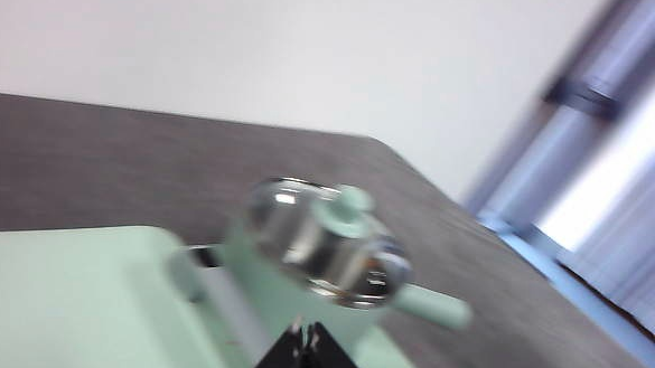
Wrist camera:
How far should I advance the hand so its fingertips are level with the lid at <317, 232>?
10.7 inches.
How far to the left or right of where the gripper is pointing is the lid at <317, 232>?
Right 0.3 inches.
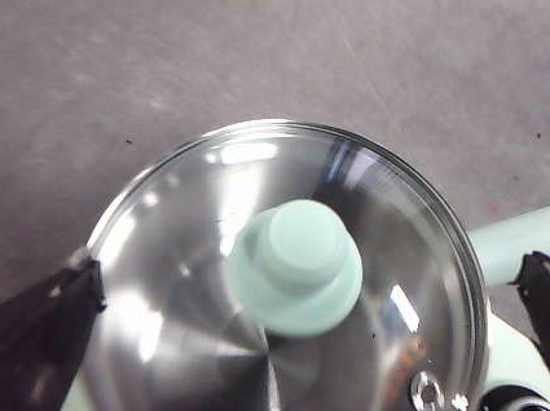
How far should I advance the hand so its fingertips are level with the mint-green knob at <293, 264>?
2.4 inches.
How far to the left or right of where the gripper is pointing is the lid at <212, 242>?
Left 1.6 inches.
